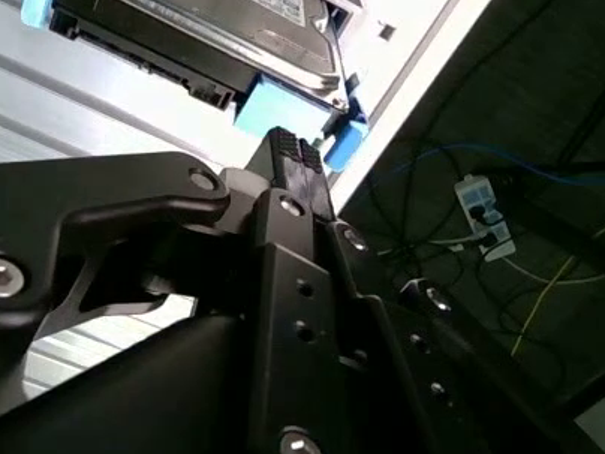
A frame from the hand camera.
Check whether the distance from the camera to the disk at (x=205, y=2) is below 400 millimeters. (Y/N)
Y
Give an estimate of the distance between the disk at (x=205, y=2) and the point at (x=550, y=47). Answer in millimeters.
Straight line: 1144 millimeters.
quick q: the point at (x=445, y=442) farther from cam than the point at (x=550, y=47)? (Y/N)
N
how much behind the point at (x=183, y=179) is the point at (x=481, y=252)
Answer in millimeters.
Around 1340 millimeters, I think.
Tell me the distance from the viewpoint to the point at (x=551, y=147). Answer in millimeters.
It's about 1305 millimeters away.
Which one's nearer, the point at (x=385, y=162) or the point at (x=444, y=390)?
The point at (x=444, y=390), it seems.
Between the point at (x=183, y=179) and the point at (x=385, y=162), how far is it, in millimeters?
Approximately 1236 millimeters.
